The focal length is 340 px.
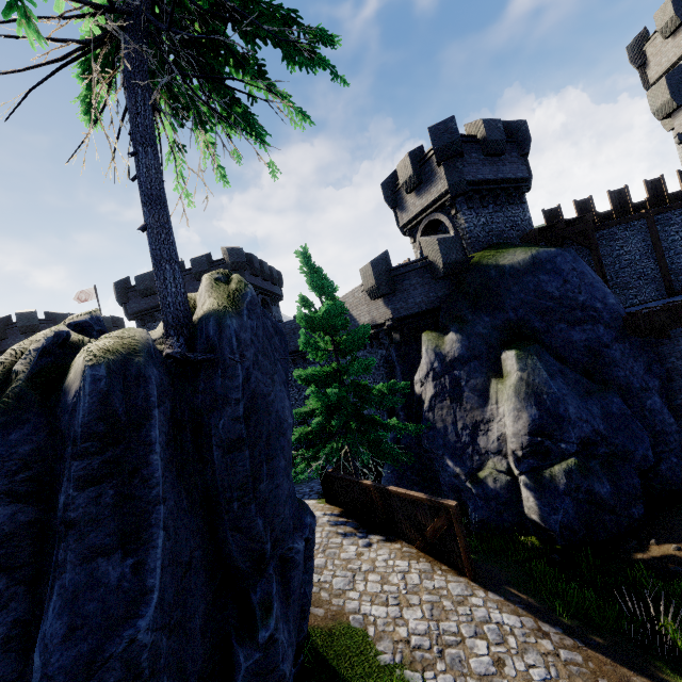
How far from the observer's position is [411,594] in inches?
320

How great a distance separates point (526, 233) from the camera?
1806 cm

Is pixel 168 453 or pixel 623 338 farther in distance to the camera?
pixel 623 338

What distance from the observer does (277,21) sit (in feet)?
16.0

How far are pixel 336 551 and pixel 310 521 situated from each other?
19.4ft

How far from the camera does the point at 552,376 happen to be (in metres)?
12.2

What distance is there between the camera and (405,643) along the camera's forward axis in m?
6.99

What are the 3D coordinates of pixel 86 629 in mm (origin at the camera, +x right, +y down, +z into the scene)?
(-1394, 1581, 1870)

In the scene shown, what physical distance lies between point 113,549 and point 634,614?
11077mm

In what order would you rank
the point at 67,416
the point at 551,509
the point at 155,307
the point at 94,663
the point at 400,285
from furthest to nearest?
the point at 155,307, the point at 400,285, the point at 551,509, the point at 67,416, the point at 94,663

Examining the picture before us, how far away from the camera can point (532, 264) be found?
15.3 metres

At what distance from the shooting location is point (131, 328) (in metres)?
3.26

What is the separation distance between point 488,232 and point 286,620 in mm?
19227

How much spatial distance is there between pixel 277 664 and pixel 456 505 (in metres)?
6.58

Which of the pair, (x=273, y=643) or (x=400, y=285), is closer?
(x=273, y=643)

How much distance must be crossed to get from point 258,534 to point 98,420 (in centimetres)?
171

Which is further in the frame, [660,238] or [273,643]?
[660,238]

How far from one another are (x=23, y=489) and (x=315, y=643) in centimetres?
707

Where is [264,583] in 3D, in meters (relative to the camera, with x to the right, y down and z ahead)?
(-0.71, 2.25, 3.16)

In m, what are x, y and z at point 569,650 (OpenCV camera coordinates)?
(4.50, 6.10, 6.72)

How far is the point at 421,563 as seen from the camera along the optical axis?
360 inches

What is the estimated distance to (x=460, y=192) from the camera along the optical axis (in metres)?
17.5

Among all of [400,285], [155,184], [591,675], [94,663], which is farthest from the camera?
[400,285]
